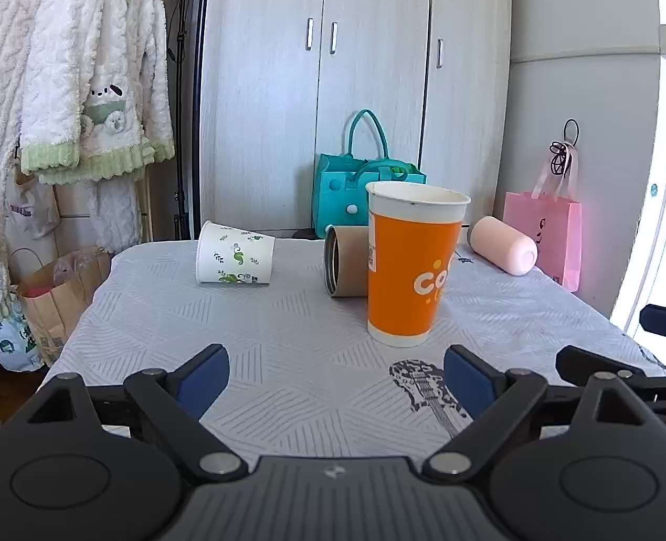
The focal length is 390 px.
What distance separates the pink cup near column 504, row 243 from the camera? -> 52.2 cm
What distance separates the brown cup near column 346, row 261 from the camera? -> 39.0 cm
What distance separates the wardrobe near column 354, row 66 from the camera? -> 105.0 cm
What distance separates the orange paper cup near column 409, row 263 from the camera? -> 30.9 cm
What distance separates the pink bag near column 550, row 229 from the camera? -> 100.7 cm
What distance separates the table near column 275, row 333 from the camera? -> 35.0 cm
